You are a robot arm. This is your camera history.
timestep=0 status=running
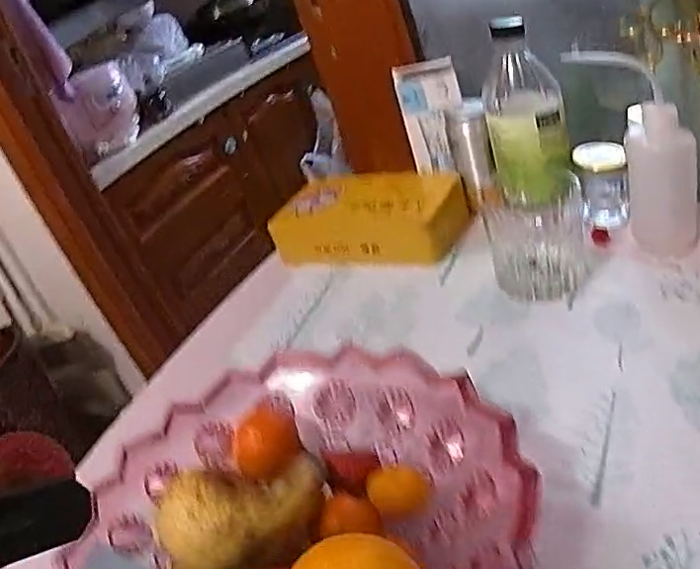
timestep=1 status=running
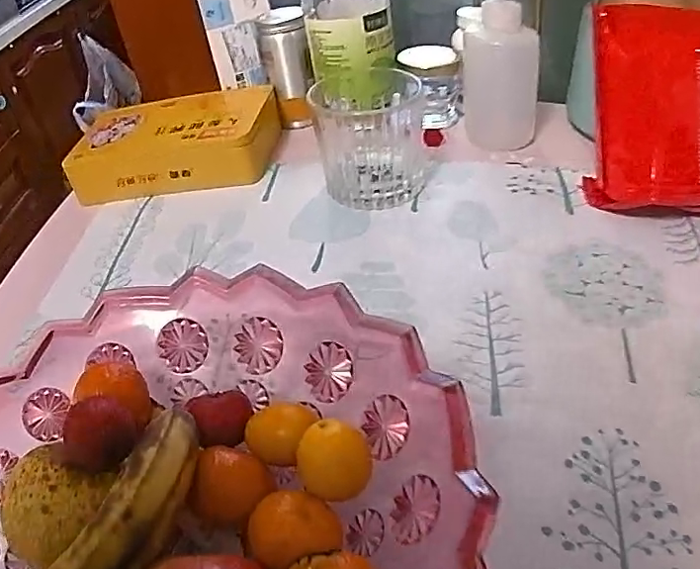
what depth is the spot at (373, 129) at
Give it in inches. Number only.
16.6
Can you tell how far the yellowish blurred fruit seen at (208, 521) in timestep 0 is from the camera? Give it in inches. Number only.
11.9
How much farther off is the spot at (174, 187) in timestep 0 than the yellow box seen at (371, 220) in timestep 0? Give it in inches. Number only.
35.2
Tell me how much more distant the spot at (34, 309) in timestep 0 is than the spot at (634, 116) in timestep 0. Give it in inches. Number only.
35.3
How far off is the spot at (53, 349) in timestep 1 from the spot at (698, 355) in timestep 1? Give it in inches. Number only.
14.9
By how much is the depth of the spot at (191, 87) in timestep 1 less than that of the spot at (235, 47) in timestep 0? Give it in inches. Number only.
40.2
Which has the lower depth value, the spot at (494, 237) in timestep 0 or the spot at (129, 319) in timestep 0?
spot at (494, 237) in timestep 0
